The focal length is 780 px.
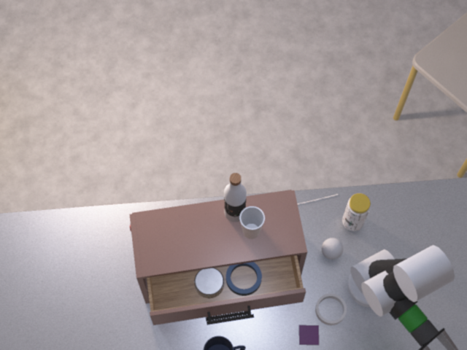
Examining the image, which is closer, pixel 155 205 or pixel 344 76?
pixel 155 205

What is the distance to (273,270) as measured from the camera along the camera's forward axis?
2269mm

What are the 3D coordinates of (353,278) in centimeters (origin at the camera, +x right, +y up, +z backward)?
(35.3, -30.4, -230.4)

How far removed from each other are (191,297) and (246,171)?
1240 mm

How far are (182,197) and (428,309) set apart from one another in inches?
51.79

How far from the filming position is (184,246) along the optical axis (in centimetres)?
217.5

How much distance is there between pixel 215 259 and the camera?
2.159m

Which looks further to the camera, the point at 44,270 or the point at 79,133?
the point at 79,133

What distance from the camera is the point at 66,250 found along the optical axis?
96.01 inches

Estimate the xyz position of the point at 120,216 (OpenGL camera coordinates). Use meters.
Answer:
(-0.360, -0.133, -2.487)

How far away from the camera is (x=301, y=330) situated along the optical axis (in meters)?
2.330

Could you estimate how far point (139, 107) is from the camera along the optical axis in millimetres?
3542

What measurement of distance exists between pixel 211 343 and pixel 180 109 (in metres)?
1.497

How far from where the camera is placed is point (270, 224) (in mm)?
2205

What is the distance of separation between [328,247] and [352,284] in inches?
5.20

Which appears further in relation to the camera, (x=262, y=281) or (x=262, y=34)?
(x=262, y=34)

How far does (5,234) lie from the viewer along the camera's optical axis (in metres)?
2.461
